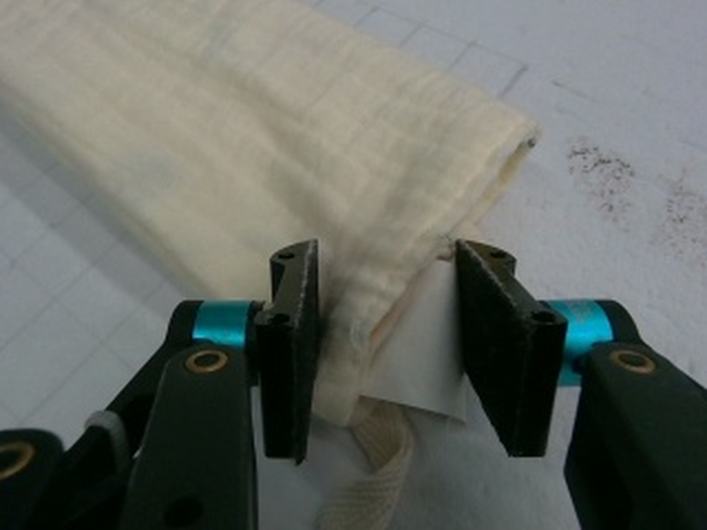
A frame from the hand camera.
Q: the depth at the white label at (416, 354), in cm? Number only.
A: 9.3
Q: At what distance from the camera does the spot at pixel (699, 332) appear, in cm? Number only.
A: 11.0
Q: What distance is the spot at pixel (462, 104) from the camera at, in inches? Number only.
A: 4.8
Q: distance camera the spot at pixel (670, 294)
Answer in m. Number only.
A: 0.115
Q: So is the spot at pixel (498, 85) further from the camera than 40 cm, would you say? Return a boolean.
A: False
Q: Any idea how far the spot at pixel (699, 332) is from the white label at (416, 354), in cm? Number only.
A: 6.8
